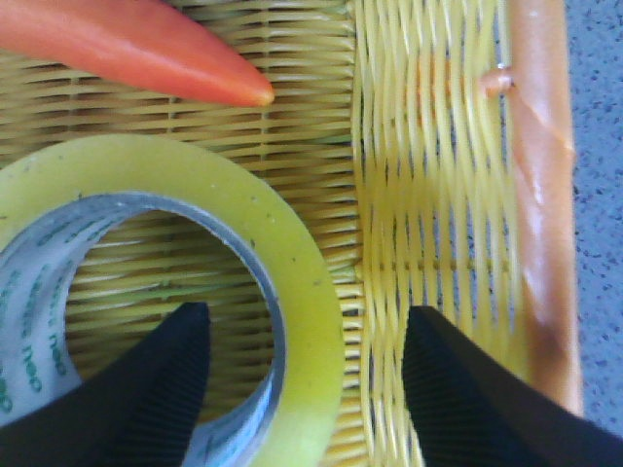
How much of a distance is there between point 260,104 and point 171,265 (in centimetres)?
6.1

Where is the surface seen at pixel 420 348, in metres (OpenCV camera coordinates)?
(0.023, 0.028, 0.105)

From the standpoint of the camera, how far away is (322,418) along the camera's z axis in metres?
0.113

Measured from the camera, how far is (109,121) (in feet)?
0.524

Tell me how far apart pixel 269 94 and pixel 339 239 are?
0.175ft

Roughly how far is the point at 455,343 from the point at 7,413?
4.46 inches

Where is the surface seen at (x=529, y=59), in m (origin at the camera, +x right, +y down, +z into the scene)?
(0.048, -0.037, 0.109)

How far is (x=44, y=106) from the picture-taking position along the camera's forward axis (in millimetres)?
158

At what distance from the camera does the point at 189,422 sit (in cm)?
10.0

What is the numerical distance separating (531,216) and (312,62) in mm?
90

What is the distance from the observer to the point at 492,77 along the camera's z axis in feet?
0.375

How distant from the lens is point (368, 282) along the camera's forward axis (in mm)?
159

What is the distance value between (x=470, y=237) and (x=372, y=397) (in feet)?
0.226

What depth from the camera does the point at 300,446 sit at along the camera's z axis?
0.113 m

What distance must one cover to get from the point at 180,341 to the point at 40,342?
7.6 cm

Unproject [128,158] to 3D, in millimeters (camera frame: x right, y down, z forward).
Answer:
(-44, -16, 114)

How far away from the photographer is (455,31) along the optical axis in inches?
4.85

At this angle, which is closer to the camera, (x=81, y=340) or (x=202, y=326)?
(x=202, y=326)

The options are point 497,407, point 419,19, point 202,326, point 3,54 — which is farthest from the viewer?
point 3,54

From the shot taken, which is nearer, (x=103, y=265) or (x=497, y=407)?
(x=497, y=407)

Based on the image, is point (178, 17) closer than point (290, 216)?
No

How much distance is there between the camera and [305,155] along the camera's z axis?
16.4cm

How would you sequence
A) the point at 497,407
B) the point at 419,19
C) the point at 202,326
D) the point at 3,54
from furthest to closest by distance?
the point at 3,54 > the point at 419,19 > the point at 202,326 > the point at 497,407
